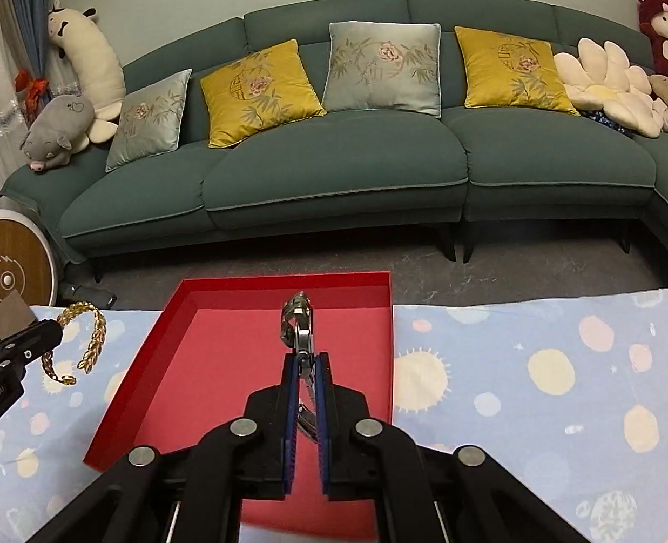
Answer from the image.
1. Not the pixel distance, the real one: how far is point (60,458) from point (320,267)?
around 90 centimeters
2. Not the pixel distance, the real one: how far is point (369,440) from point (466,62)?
around 128 centimeters
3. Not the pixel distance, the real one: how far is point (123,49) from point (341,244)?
around 159 centimeters
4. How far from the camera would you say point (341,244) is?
around 114 centimeters
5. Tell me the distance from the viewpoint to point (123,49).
around 122 centimeters
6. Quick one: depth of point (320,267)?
around 106 centimeters
